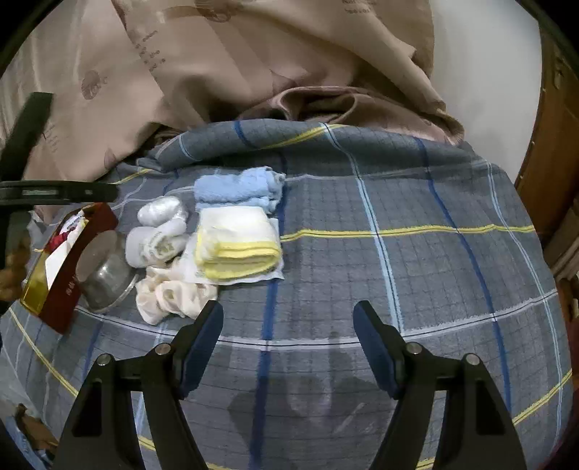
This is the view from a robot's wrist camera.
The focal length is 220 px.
Operator: How do point (261, 434) and point (288, 303) compare, which is closer to the camera? Return JSON.
Robot: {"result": "point (261, 434)"}
Operator: Between point (413, 90) and point (157, 263), what's closest to the camera? Return JSON.
Robot: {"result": "point (157, 263)"}
Operator: Which is closer to where the photo was taken from, point (136, 332) or point (198, 151)? Return JSON.
Robot: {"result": "point (136, 332)"}
Operator: What's the z-distance of point (327, 153) from the camera, in metres? Return JSON.
Robot: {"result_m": 0.270}
